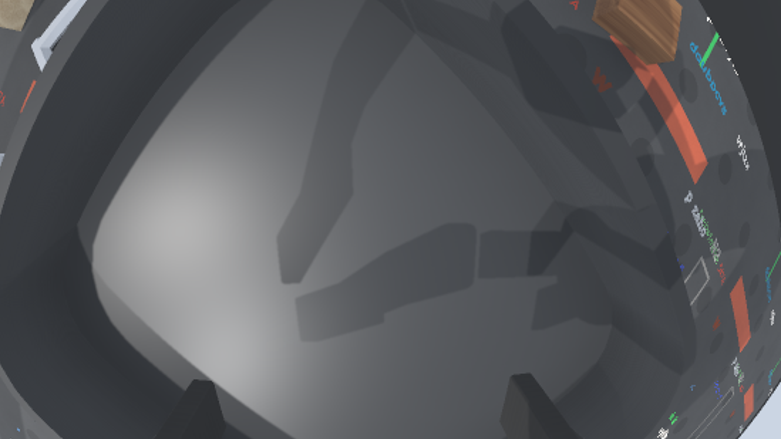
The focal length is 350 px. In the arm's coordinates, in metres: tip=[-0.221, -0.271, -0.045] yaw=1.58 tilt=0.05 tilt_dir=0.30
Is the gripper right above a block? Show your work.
Block: at (638, 12)
Spot straight below the gripper: (359, 333)
Offset right in the picture ≈ 0.110 m
Offset up in the picture ≈ 0.139 m
Picture right, in the arm's axes = (cos(yaw), sin(yaw)) = (cos(1.58), sin(1.58)) = (-0.009, 1.000)
Picture up, in the arm's axes = (-sin(yaw), cos(yaw)) = (-1.000, -0.009)
Move = offset right × picture right + offset up × picture up = 0.110 × (-0.009, 1.000) + 0.139 × (-1.000, -0.009) = (-0.140, 0.109) m
Target = tip + move = (-0.221, -0.271) + (-0.140, 0.109) = (-0.361, -0.162) m
Length of the move = √((-0.140)² + 0.109²) = 0.177 m
Lined up (within 0.02 m)? 0.177 ≥ 0.02, so no
